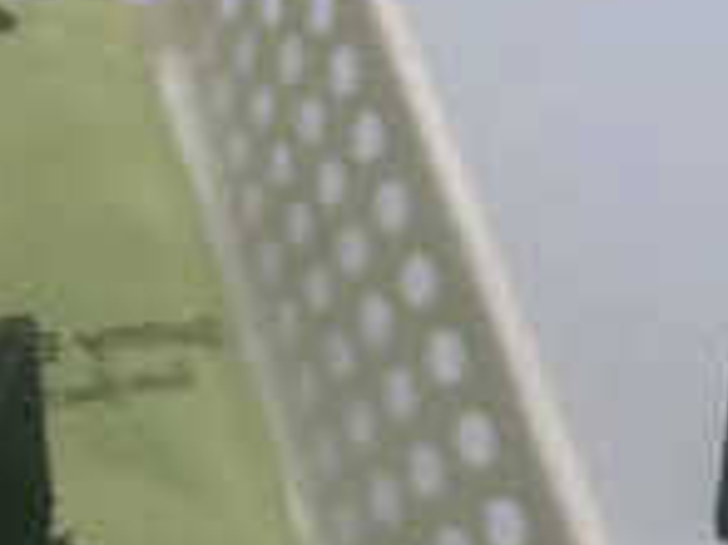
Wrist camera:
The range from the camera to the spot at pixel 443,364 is 17.6 centimetres.
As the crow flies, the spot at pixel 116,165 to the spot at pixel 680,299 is 16.0 centimetres.
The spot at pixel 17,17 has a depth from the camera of 22.7 centimetres.
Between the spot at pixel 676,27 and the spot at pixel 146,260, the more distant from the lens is the spot at pixel 676,27.
